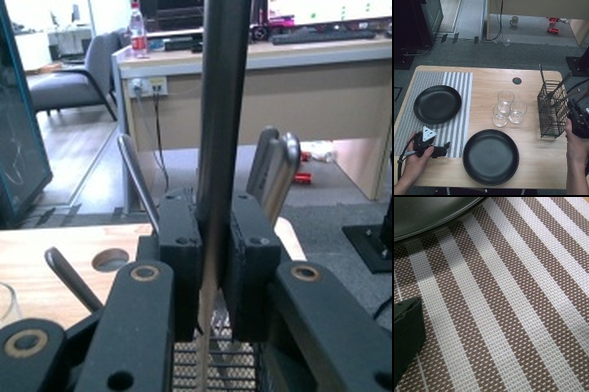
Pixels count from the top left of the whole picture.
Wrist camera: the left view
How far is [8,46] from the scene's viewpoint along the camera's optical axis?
1.70 metres

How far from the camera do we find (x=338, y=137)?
5.519ft

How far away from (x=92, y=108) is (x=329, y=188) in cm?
276.7

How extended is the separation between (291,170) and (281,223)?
0.39 m

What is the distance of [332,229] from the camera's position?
1616 millimetres

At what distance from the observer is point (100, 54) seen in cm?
319.4

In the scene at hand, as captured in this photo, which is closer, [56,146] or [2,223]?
[2,223]

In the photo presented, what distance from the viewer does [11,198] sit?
1.68 metres

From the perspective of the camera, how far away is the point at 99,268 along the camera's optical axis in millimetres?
453

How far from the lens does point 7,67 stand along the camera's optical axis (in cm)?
168.3

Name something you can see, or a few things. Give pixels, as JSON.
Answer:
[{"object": "utensil", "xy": [216, 121]}]

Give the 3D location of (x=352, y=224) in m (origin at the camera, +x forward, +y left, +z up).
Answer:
(1.640, -0.700, -0.129)

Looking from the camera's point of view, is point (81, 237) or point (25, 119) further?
point (25, 119)

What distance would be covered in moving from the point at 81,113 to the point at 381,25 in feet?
9.35

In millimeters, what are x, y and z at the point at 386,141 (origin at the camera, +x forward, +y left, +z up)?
(1670, -868, 251)

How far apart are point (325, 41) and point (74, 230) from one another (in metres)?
1.54

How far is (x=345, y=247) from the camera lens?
1.50m

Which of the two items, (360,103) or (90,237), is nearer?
(90,237)
